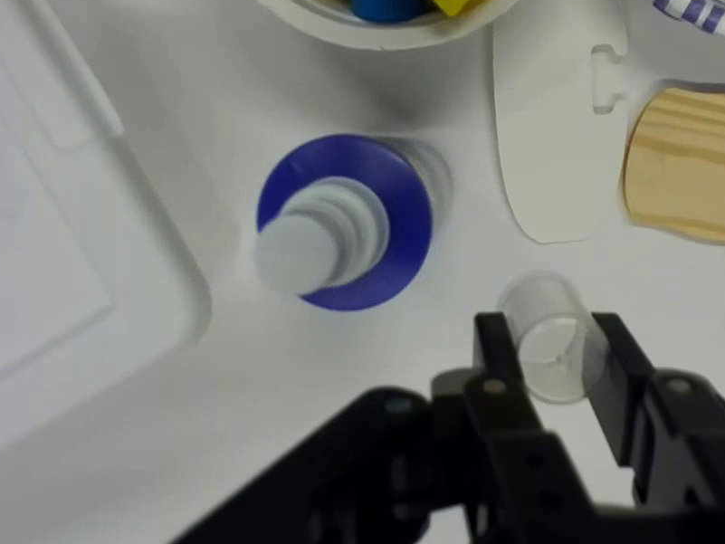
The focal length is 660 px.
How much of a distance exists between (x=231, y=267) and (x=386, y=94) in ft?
0.386

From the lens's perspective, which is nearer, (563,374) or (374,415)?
(374,415)

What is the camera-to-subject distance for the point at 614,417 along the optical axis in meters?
0.138

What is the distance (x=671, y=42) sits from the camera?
0.292m

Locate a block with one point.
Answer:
[705, 166]

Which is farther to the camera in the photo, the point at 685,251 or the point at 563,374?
the point at 685,251

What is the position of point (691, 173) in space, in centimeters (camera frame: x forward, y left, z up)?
(29.6, -15.2, 4.6)

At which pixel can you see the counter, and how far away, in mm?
(319,366), 351 mm

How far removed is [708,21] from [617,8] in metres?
0.046

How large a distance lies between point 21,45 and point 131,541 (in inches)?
11.24

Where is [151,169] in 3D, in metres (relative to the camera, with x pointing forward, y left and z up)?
(0.345, 0.104, 0.051)

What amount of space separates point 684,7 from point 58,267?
9.87 inches

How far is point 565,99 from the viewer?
300mm

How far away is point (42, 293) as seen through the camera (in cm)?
23.1

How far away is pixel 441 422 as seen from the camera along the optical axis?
123mm

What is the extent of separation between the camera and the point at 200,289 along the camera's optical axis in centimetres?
22.3

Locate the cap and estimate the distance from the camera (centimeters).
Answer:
[554, 347], 15.3 centimeters

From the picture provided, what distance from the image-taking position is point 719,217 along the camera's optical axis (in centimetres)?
29.8

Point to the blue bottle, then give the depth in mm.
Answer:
(407, 229), 189 mm

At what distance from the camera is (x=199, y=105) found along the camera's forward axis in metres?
0.335

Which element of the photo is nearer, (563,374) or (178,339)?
(563,374)
